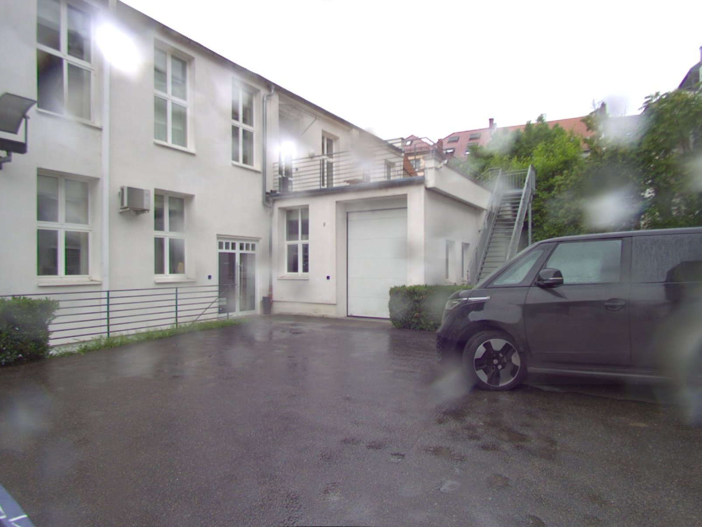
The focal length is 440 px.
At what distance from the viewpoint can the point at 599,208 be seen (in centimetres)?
1566

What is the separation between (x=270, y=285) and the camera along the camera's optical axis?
598 inches

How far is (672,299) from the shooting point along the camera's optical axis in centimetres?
467

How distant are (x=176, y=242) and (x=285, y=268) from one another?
3.74m

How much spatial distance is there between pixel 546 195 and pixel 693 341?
1757 centimetres

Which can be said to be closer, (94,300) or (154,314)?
(94,300)

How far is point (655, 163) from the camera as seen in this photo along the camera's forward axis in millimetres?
16932

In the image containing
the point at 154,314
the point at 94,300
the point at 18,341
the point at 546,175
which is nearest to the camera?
the point at 18,341

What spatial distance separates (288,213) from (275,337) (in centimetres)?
426

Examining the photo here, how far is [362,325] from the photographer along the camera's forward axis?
11.5 meters

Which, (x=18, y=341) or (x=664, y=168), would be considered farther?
(x=664, y=168)

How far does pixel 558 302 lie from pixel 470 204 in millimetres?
11230

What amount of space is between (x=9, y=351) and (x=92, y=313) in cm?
211

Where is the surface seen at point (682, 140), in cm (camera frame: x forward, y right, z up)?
(1548, 1127, 408)

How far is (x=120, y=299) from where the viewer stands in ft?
34.3

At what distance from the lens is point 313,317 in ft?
46.9

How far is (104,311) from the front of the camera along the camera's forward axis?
10.0 metres

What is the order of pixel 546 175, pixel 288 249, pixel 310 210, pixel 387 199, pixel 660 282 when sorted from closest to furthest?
pixel 660 282 < pixel 387 199 < pixel 310 210 < pixel 288 249 < pixel 546 175

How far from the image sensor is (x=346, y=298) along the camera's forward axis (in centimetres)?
1432

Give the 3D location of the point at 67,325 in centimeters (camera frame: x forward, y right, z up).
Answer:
(928, -621, -132)

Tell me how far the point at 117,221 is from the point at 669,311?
35.2 feet

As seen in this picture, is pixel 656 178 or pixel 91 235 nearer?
pixel 91 235

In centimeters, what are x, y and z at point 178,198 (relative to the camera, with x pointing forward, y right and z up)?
(1247, -501, 184)
